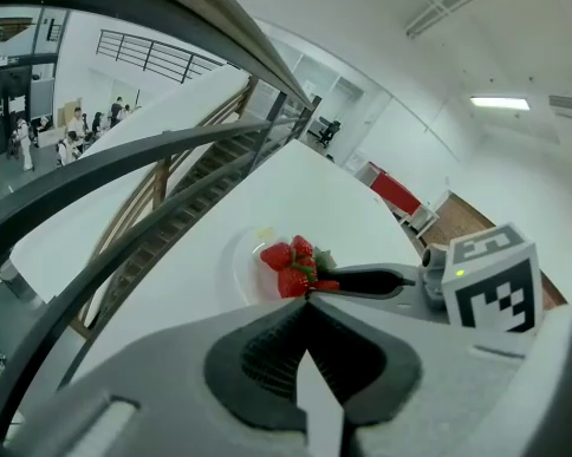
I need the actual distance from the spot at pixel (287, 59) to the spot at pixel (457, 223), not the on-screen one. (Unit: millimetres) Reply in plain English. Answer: The segment joining the spot at pixel (287, 59) and the spot at pixel (457, 223) has a length of 6233 millimetres.
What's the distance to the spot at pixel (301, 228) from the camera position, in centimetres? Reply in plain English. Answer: The spot at pixel (301, 228) sits 32.0 centimetres from the camera.
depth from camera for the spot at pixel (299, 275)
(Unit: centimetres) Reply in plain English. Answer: The depth of the spot at pixel (299, 275) is 18.2 centimetres.
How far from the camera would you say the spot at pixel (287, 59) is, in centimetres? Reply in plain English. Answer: The spot at pixel (287, 59) appears at a camera distance of 388.4 centimetres.
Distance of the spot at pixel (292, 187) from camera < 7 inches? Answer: No
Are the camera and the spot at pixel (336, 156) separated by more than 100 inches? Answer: Yes
